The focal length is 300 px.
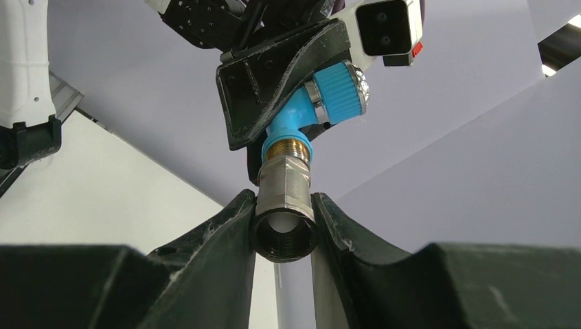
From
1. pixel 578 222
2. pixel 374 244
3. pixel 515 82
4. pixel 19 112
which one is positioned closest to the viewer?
pixel 374 244

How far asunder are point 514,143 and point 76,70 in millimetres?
1054

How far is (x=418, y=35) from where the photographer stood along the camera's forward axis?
23.2cm

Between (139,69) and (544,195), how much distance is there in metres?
0.931

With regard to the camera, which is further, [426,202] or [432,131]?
[432,131]

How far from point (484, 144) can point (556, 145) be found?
147mm

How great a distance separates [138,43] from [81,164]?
0.278m

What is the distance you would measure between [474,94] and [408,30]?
0.718m

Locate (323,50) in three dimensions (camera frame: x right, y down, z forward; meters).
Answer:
(0.023, -0.080, 0.208)

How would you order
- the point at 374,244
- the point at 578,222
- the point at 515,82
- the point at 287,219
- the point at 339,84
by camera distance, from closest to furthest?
the point at 374,244 → the point at 287,219 → the point at 339,84 → the point at 578,222 → the point at 515,82

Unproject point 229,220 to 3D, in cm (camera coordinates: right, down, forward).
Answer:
(-2.1, 1.9, 10.0)

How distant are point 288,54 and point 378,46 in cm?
7.8

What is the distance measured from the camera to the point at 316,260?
12.3 cm

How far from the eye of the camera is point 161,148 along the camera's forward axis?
2.612 ft

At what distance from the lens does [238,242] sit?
0.104 m

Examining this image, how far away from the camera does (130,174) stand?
684mm

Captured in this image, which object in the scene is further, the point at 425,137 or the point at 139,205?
the point at 425,137

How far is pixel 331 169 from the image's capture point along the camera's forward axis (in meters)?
0.924

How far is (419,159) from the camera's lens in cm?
90.1

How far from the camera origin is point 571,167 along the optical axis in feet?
2.087

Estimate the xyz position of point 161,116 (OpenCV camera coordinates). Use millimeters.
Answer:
(-322, -120, 736)

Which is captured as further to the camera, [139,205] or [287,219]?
[139,205]

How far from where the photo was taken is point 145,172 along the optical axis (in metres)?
0.729
